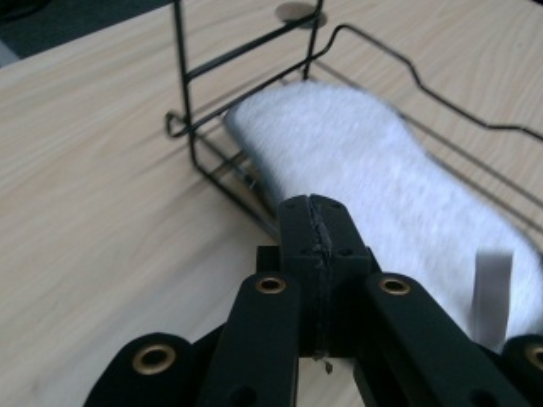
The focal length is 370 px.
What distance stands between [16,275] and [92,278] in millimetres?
36

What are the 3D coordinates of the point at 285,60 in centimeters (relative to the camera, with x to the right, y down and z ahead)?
(1.2, -11.7, 30.1)

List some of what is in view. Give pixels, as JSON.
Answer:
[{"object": "small grey tag", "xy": [491, 294]}]

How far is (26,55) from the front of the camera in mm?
1227

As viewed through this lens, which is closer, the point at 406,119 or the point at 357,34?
the point at 406,119

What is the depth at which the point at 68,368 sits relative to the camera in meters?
0.159

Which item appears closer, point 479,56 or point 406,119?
point 406,119

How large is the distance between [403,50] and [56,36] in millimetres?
1379

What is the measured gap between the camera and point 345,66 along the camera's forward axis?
12.02 inches

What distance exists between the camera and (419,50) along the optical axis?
334 mm

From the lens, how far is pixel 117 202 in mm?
208

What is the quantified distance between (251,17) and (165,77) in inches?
4.41

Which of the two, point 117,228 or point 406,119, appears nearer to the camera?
point 117,228

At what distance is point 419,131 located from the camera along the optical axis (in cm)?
27.1

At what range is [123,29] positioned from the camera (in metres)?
0.300

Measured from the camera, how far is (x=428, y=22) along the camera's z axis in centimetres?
36.5

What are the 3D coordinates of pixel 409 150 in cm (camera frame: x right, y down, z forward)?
(6.7, -2.6, 17.6)

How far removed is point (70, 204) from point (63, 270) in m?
0.040
